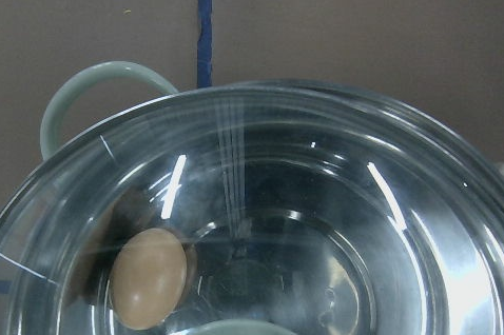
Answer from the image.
The tan egg at (x=148, y=281) has a depth from the camera of 267 mm.
In reality, the tan egg at (x=148, y=281) is 41 mm wide.
